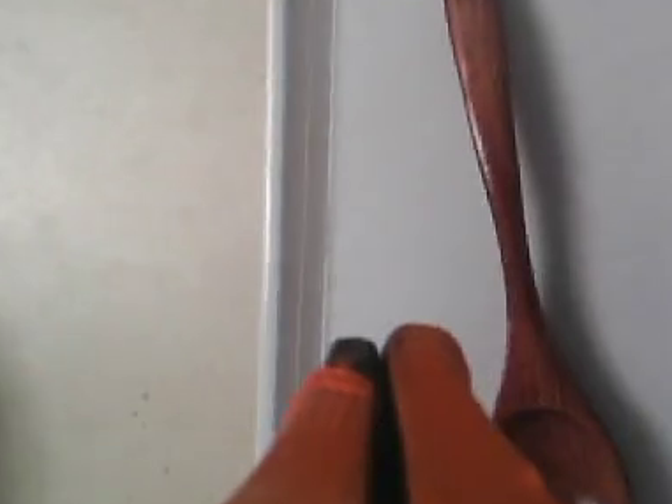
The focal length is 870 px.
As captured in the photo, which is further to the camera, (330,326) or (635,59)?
(330,326)

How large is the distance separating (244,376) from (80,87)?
113 mm

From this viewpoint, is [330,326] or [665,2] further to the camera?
[330,326]

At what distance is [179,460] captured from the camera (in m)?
0.302

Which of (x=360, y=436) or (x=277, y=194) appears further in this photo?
(x=277, y=194)

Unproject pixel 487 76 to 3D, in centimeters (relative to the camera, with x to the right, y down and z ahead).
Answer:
(4.1, -4.8, 23.1)

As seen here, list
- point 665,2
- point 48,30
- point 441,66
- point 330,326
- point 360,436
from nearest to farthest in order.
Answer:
point 360,436
point 665,2
point 441,66
point 330,326
point 48,30

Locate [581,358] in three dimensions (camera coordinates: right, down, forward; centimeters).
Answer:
(6.8, 2.9, 24.2)

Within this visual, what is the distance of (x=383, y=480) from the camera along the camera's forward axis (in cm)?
11.4

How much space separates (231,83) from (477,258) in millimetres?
95

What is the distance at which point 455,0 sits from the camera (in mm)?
234

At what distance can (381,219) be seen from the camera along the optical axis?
0.854 ft

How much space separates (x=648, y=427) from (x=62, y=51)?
221 mm

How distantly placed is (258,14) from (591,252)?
12.4cm

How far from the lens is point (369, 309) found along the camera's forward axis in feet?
0.873

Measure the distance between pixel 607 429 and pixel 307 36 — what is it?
14.1 centimetres

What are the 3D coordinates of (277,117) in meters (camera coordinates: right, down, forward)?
(-0.018, -0.042, 0.268)

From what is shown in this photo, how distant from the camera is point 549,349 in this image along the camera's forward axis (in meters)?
0.239

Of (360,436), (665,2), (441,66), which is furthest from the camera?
(441,66)

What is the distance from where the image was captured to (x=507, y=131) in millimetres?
232

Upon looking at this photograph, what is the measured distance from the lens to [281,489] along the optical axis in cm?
8.3

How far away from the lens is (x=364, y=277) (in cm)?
26.5

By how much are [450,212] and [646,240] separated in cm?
5.5
